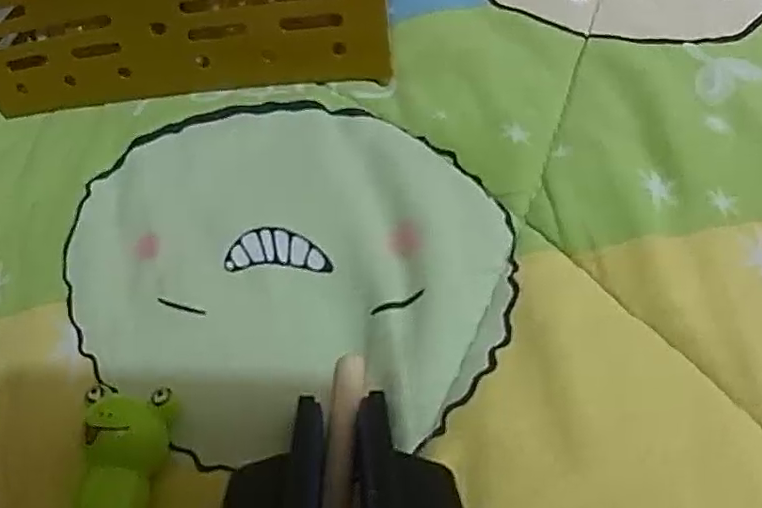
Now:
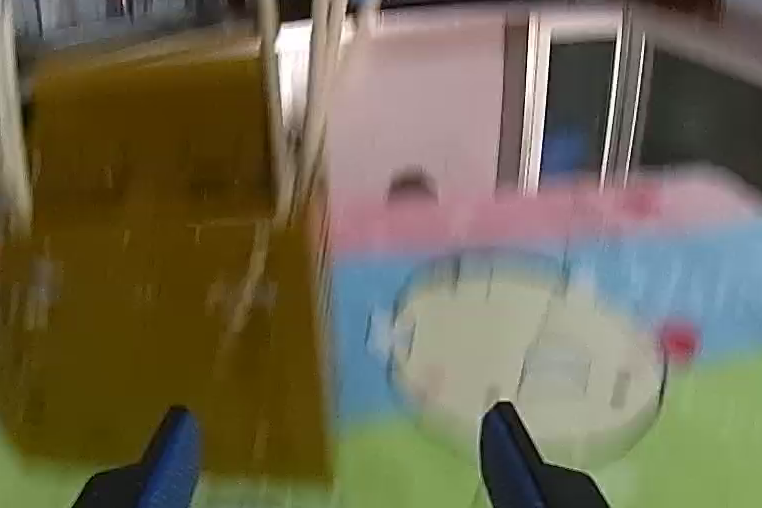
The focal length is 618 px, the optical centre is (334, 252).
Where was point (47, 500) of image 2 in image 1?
[28, 141]
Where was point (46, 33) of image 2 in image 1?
out of view
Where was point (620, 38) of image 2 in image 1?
out of view
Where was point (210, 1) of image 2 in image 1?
out of view
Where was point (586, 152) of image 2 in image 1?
out of view
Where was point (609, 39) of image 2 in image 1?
out of view
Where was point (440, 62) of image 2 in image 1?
out of view
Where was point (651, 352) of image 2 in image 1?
out of view
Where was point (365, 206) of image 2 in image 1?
out of view
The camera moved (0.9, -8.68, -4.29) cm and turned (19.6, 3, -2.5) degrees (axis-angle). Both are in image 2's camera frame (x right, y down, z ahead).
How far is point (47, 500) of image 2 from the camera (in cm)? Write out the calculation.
Match in image 1: (28, 141)
Lens distortion: too large to triangulate
Depth: about 23.6 cm
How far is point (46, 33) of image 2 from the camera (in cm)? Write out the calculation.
Match in image 1: out of view, so can't triangulate
Depth: about 130.8 cm
